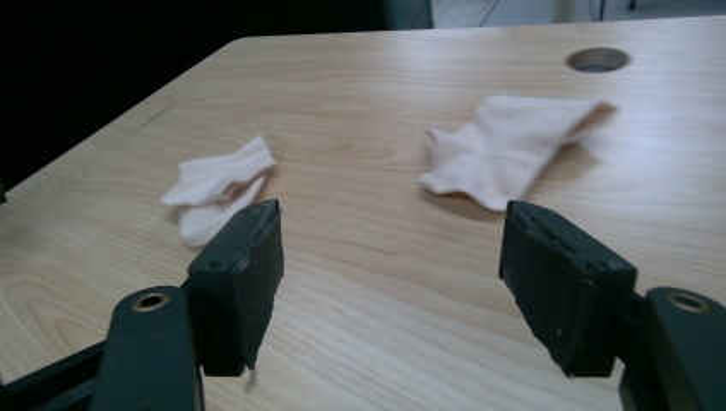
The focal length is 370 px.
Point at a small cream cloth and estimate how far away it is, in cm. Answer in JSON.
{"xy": [218, 187], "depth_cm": 31.8}
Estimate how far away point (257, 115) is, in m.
0.41
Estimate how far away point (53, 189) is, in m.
0.40
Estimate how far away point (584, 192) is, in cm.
23.1
